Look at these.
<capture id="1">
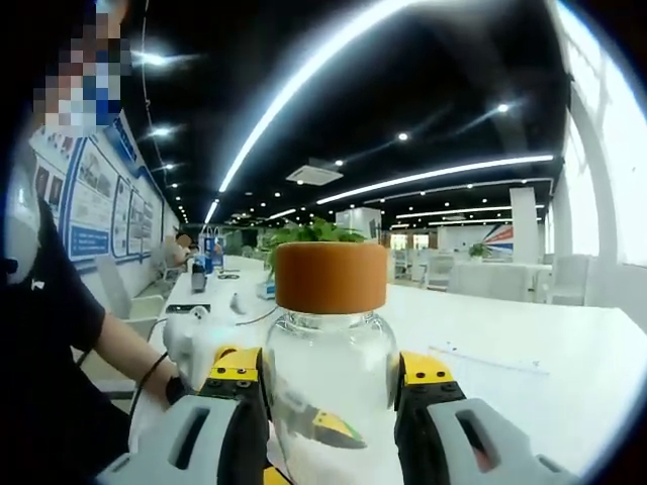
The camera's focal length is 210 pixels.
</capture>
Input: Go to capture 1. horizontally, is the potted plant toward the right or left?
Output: right
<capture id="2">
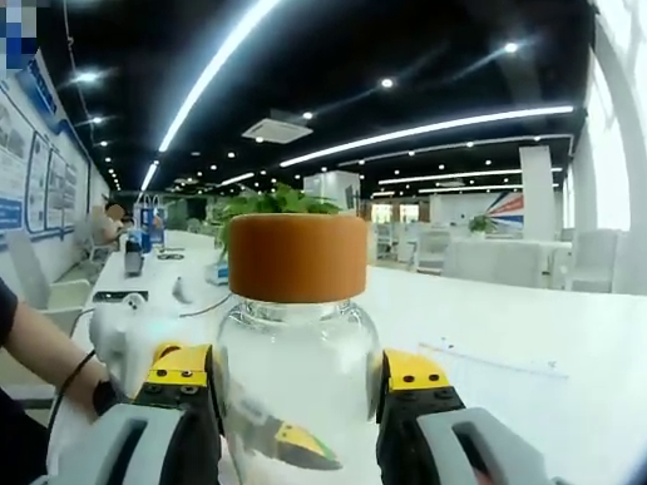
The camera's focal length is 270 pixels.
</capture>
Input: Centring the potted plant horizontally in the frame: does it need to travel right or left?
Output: left
